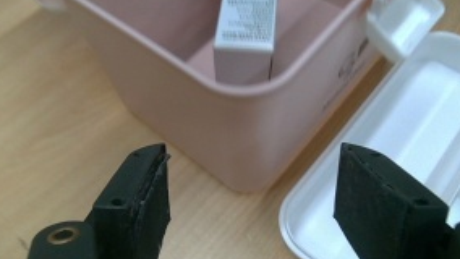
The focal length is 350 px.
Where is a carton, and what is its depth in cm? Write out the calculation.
Position in the image: (247, 12)
Opposite edges: (219, 18), (275, 22)
Apparent span = √((275 − 219)² + (22 − 18)²) = 56 px
Physical span ≈ 3.4 cm
Distance = focal length × physical span ÷ apparent span = 350 × 3.4 ÷ 56 = 21.2 cm
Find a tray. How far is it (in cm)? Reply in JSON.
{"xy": [433, 109], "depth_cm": 27.7}
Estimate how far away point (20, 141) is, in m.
0.291
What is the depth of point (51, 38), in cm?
34.7
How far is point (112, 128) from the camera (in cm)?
29.1
